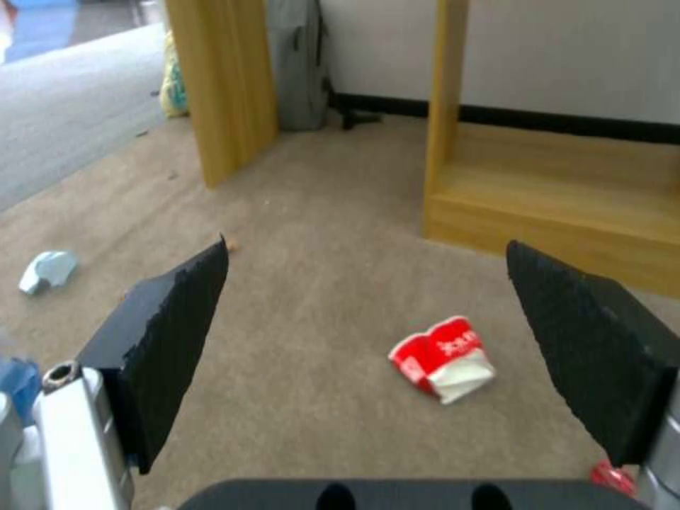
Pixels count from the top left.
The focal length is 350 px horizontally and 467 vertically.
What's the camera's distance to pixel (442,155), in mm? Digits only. 817
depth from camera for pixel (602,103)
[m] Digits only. 1.092
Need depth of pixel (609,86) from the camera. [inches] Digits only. 42.1
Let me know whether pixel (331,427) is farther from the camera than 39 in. no
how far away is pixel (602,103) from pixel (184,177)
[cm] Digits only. 138.0
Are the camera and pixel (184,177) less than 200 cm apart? yes
